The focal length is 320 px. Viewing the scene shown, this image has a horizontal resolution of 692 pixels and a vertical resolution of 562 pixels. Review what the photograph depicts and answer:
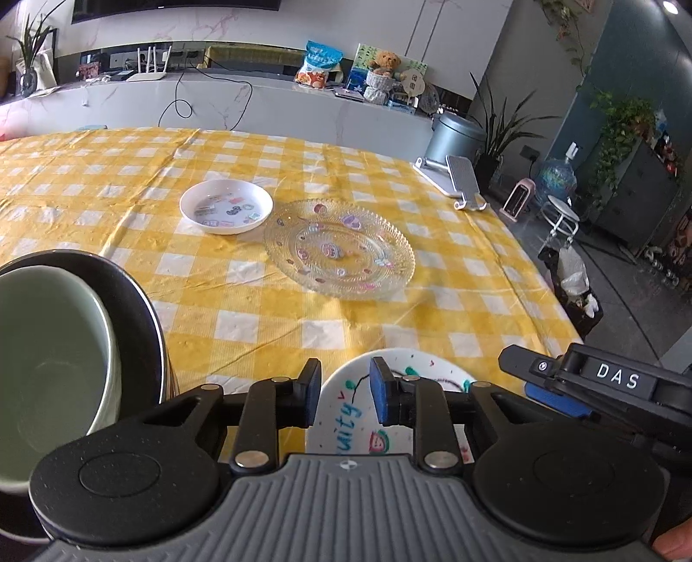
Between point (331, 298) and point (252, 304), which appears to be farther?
point (331, 298)

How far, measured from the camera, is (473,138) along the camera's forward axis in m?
1.293

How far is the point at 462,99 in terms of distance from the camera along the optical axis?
5.174 feet

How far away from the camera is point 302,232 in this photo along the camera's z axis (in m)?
0.315

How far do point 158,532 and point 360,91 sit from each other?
1.794 meters

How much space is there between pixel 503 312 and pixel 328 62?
1.565 meters

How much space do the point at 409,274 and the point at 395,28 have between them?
1655 mm

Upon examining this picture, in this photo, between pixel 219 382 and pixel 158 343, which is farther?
pixel 219 382

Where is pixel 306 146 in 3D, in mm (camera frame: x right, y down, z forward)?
(-68, -236, 499)

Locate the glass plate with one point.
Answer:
[340,249]

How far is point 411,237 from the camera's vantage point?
0.375 meters

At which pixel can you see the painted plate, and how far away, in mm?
[398, 439], 188 mm

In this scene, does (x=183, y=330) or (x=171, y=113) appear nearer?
(x=183, y=330)

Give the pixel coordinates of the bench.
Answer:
(260,303)

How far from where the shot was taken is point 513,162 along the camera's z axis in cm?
192.5

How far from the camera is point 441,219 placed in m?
0.430

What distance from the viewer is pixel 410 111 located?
4.822 ft

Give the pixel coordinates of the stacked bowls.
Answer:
(65, 346)

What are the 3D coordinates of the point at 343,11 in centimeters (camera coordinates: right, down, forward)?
(-2.0, -138.3, 116.7)

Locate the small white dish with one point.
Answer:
[226,206]

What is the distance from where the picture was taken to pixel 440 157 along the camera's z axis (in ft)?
4.622

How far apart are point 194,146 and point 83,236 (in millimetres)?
243
